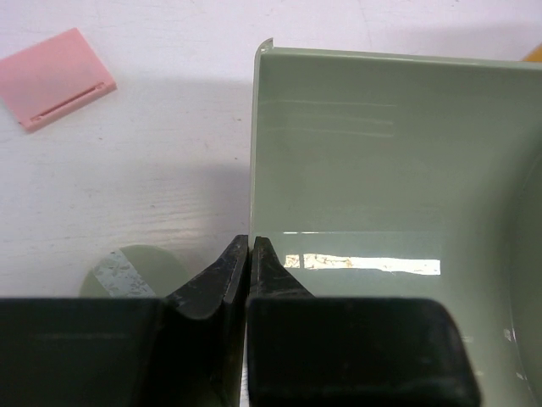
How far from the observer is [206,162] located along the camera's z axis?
0.27m

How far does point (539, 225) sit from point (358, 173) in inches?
4.43

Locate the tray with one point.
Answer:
(373, 153)

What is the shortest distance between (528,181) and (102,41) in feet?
1.06

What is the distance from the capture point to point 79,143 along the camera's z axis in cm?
25.1

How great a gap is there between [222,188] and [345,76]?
13.7 cm

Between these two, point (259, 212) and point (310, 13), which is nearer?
point (259, 212)

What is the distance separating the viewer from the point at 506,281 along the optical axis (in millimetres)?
217

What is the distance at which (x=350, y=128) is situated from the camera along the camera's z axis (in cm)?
19.5

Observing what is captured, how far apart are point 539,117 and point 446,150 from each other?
5.1 cm

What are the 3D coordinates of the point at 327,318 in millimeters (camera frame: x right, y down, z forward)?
(6, 11, 33)

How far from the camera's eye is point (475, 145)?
0.20m

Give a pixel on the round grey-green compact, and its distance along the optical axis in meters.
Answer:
(128, 267), 0.223 meters

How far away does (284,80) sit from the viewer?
0.582 ft

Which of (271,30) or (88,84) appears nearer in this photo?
(88,84)

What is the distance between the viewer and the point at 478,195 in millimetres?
217

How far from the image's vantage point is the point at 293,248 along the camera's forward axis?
21.0 centimetres

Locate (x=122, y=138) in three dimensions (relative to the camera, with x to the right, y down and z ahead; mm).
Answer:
(-112, -53, 260)

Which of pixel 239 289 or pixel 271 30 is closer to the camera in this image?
pixel 239 289
